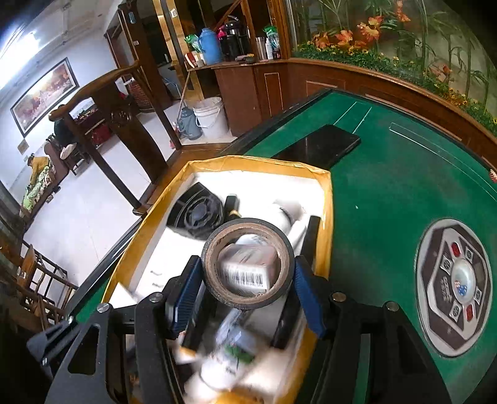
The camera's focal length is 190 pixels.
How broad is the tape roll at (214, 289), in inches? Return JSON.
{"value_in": 2.2}

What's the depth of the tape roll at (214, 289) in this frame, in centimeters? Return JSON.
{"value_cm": 10.3}

